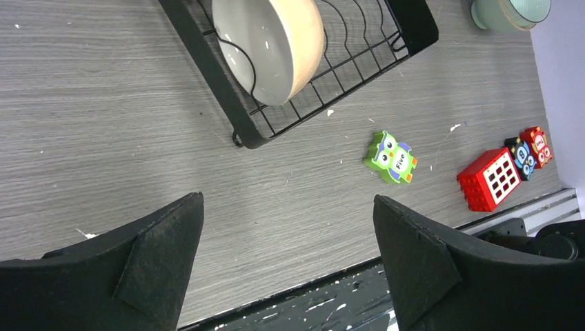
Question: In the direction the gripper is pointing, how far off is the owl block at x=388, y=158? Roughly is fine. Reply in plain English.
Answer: 17 centimetres more.

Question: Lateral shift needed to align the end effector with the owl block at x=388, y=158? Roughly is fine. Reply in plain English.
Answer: 13 centimetres to the right to line up with the owl block at x=388, y=158.

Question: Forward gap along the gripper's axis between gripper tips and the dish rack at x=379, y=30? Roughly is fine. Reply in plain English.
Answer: About 32 centimetres along the axis.

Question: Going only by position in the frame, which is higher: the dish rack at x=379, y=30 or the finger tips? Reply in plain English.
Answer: The dish rack at x=379, y=30 is higher in the frame.

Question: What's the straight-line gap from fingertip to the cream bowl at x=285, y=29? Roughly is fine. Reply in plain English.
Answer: The gap is 13 centimetres.

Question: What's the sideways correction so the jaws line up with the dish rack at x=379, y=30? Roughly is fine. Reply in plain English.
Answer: That's 12 centimetres to the right.

